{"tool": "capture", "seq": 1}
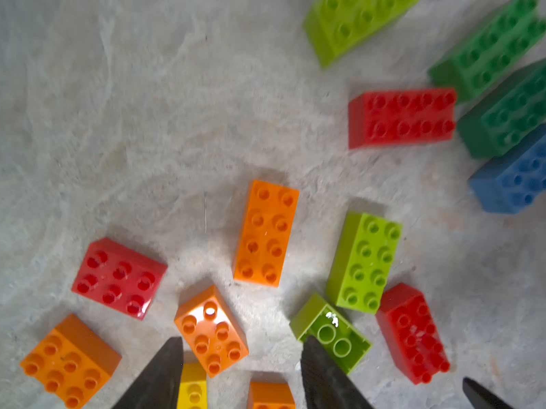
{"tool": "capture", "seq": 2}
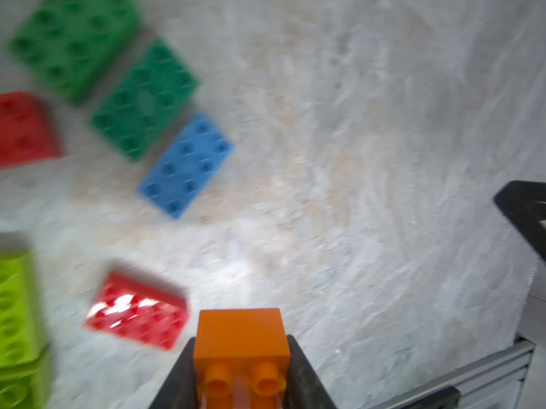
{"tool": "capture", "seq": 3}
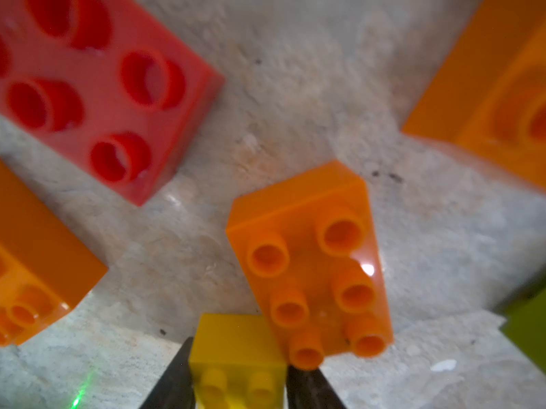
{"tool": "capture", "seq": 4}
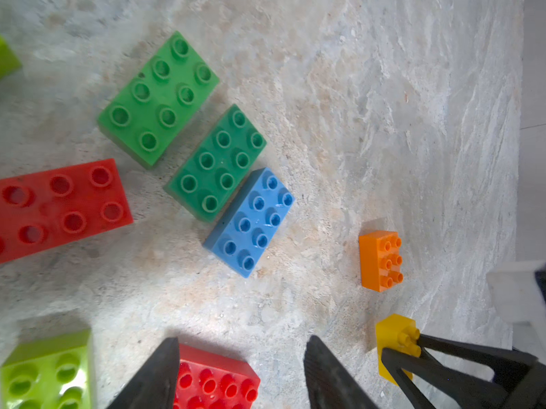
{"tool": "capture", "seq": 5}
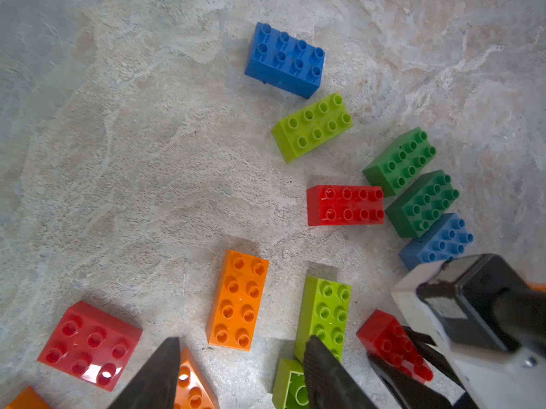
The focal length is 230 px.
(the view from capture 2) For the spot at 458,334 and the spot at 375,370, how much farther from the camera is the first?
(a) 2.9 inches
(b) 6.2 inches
(a) 2.9 inches
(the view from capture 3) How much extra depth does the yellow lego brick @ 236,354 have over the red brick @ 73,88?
1.2 inches
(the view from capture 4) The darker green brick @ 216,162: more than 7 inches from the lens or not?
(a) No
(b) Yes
(a) No
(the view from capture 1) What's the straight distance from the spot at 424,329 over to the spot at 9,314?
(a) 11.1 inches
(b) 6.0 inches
(a) 11.1 inches
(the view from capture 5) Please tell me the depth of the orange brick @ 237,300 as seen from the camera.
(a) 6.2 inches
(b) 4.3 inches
(a) 6.2 inches
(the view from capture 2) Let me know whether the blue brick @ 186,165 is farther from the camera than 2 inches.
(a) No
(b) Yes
(b) Yes
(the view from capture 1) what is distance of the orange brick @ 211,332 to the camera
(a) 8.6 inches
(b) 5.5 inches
(b) 5.5 inches
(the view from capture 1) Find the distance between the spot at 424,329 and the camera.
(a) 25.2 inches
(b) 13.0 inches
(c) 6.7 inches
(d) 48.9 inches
(c) 6.7 inches
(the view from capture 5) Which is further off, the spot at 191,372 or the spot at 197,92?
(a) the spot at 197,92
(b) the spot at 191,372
(a) the spot at 197,92
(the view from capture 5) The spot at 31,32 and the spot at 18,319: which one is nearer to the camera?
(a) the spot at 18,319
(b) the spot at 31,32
(a) the spot at 18,319
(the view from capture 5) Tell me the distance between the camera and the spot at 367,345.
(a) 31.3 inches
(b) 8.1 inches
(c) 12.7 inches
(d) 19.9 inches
(b) 8.1 inches
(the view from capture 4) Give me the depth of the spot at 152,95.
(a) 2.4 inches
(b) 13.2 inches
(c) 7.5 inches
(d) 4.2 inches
(d) 4.2 inches
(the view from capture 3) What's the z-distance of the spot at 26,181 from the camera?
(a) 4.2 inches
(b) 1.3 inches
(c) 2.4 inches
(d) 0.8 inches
(c) 2.4 inches
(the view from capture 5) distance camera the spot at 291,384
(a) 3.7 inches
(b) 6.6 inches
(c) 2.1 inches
(b) 6.6 inches
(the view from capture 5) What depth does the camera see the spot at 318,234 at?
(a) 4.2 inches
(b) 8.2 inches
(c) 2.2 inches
(b) 8.2 inches
